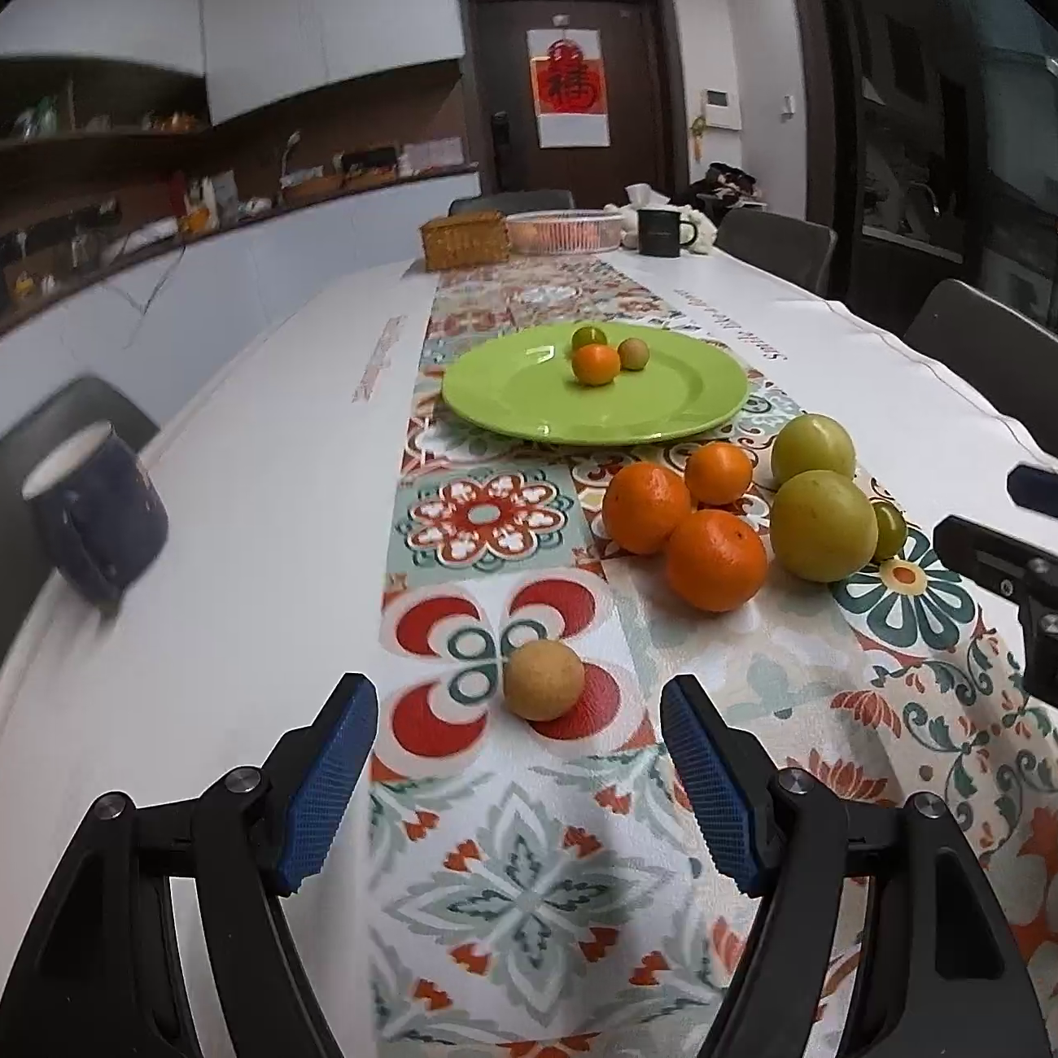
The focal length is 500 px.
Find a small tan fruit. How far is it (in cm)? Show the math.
Pixel: (544, 674)
Endpoints: (541, 640), (546, 720)
Span in the image = √((546 - 541)² + (720 - 640)²) = 80 px
Physical span ≈ 2.7 cm
Depth = focal length × physical span / span in the image = 500 × 2.7 / 80 = 16.9 cm
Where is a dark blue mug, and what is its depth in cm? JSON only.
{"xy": [97, 509], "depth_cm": 21.0}
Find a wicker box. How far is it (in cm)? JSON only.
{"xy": [463, 240], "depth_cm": 77.8}
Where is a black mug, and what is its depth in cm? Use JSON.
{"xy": [657, 225], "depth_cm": 76.1}
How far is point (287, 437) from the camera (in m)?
0.36
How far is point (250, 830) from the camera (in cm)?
6.3
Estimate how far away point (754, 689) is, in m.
0.17
